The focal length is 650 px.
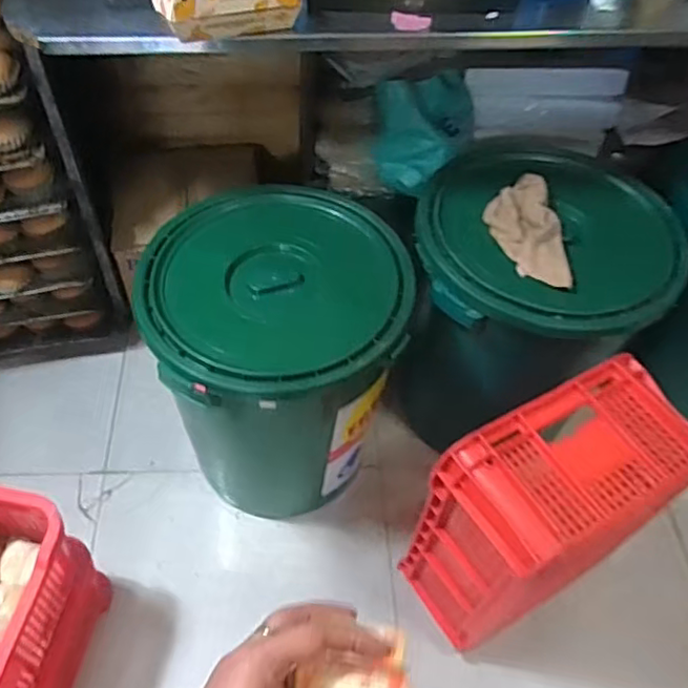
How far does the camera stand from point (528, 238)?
110.2 cm

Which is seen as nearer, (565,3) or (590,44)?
(565,3)

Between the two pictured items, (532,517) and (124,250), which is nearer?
(532,517)

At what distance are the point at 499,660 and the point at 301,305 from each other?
0.743m

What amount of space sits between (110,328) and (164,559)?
59.4 cm

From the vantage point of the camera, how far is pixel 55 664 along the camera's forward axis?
1.011 m

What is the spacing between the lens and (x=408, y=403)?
143.6 cm

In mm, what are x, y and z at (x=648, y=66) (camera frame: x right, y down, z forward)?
(649, -594, 1450)

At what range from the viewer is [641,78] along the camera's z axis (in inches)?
57.67

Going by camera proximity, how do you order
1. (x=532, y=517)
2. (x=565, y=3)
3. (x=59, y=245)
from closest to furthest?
(x=532, y=517), (x=565, y=3), (x=59, y=245)

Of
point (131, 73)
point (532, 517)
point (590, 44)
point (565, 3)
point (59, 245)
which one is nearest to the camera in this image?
point (532, 517)

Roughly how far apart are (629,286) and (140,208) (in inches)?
40.14

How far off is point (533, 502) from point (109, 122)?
1309 millimetres

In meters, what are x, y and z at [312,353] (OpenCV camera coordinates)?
(-0.050, 0.015, 1.008)

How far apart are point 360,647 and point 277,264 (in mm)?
762

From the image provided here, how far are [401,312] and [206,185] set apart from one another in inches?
29.54

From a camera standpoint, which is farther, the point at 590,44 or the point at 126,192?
the point at 126,192

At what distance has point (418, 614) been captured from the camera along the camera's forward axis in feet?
4.092

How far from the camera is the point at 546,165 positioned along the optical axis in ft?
4.019

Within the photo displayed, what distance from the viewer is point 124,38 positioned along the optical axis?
90.5 centimetres

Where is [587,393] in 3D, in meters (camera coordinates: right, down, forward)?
(0.348, 0.071, 0.963)

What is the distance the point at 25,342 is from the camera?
60.22 inches

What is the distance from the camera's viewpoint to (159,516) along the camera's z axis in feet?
4.389
